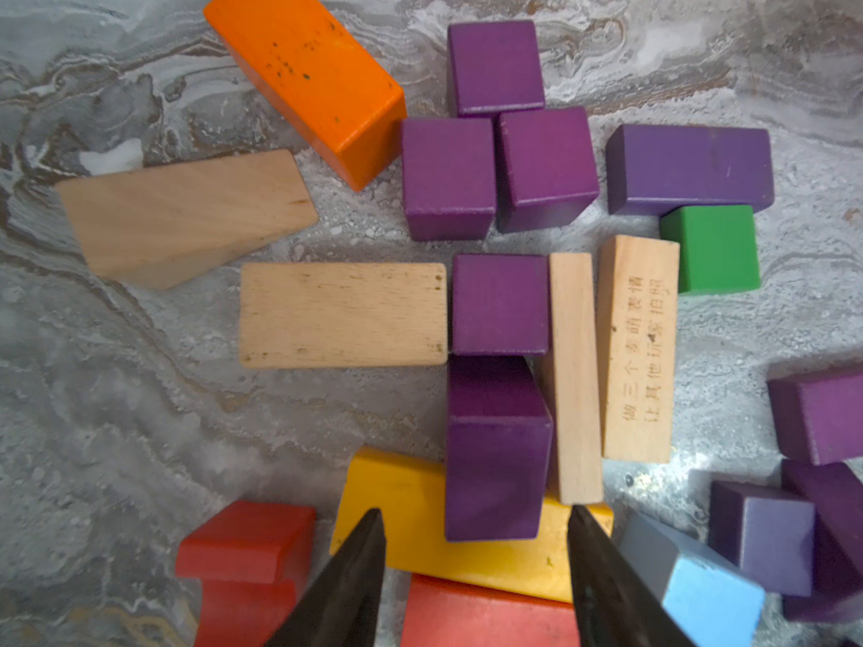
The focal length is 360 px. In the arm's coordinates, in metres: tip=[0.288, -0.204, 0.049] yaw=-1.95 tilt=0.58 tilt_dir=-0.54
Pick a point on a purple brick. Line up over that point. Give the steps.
Purple brick: at (495, 447)
Going straight down, the gripper lands at: (473, 505)
Offset right in the picture ≈ 0.006 m
Offset up in the picture ≈ 0.017 m
Picture right, in the arm's axes = (cos(yaw), sin(yaw)) = (cos(-1.95), sin(-1.95)) = (-0.370, -0.929)
Picture up, in the arm's axes = (-sin(yaw), cos(yaw)) = (0.929, -0.370)
Move = offset right × picture right + offset up × picture up = 0.006 × (-0.370, -0.929) + 0.017 × (0.929, -0.370) = (0.014, -0.012) m
New position = tip + move = (0.288, -0.204) + (0.014, -0.012) = (0.302, -0.216) m
Distance to move = √(0.014² + (-0.012)²) = 0.018 m
Lined up already (within 0.02 m)? 0.018 < 0.02, so yes
